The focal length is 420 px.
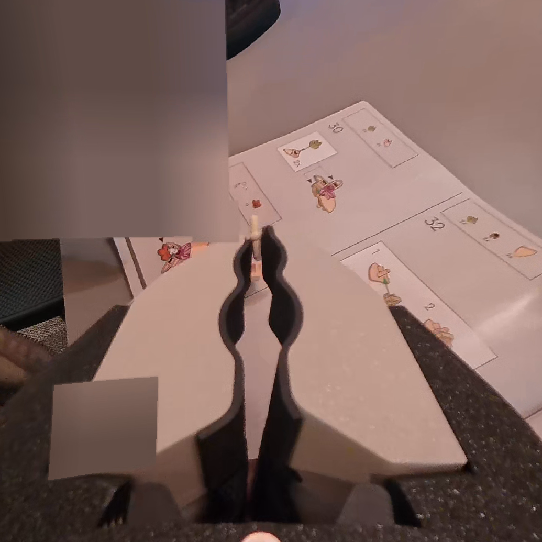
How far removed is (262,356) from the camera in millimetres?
181

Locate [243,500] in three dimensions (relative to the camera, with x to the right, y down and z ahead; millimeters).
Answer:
(-10, 81, 149)

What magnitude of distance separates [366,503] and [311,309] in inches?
1.68

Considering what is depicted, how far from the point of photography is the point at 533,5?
311 millimetres

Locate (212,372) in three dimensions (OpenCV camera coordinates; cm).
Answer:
(-1.1, 1.9, 7.8)

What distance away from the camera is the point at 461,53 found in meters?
0.290

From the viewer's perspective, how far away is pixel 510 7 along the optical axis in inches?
12.38

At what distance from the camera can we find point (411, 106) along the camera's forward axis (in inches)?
10.41

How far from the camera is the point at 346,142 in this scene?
255 mm

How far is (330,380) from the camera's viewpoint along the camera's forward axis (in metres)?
0.077

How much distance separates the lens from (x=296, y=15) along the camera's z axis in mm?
363

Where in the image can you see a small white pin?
(254,225)
